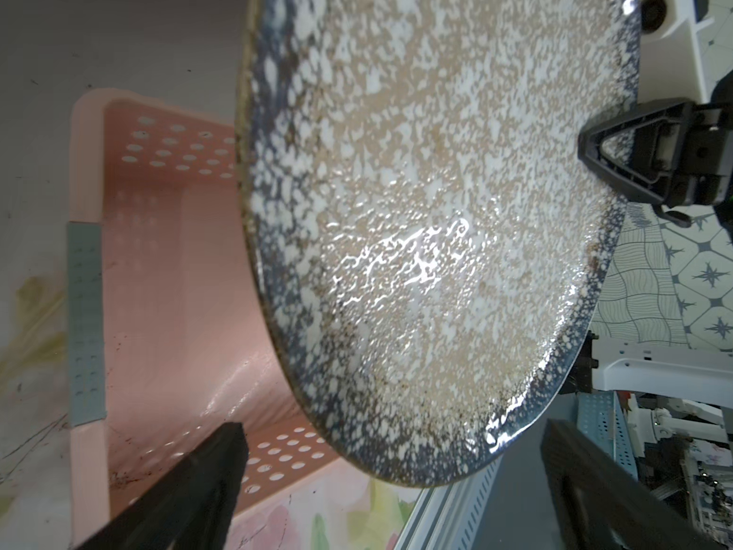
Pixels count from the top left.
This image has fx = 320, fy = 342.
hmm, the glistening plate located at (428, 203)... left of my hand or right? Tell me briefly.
Easy: right.
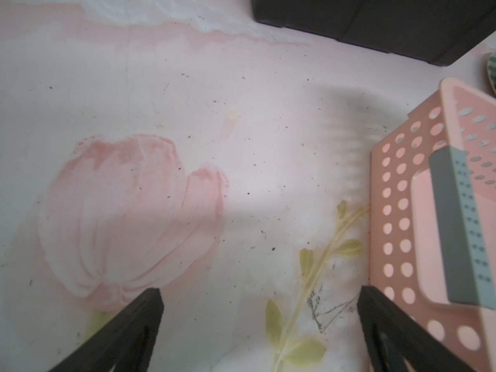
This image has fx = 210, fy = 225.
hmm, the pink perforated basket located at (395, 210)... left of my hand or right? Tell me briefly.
Easy: right.
